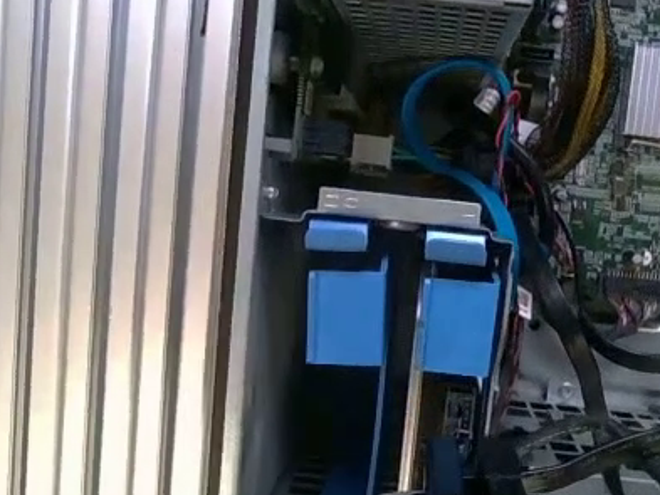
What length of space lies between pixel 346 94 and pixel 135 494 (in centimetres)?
25.7

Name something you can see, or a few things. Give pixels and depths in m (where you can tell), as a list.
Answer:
- disk [460,328]: 0.179 m
- blue cable [412,119]

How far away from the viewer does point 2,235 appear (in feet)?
1.197

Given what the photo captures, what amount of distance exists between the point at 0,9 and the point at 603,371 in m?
0.353

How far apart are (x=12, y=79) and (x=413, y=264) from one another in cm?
26.5

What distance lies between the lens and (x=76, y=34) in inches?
13.85

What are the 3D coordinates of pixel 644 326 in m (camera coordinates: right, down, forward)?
(0.156, 0.039, 0.312)

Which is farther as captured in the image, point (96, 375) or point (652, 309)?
point (96, 375)

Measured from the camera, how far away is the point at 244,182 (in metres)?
0.172

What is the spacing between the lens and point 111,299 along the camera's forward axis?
1.178 feet

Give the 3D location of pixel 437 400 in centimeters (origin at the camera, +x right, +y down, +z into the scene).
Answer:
(3.1, 4.4, 18.6)

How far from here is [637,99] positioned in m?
0.285

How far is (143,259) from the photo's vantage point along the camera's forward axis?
356 millimetres

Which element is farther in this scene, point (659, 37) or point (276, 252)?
point (659, 37)

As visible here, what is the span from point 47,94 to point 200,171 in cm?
8.6

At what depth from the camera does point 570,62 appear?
0.225 metres

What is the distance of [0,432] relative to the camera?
14.70 inches

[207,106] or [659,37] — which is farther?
[207,106]
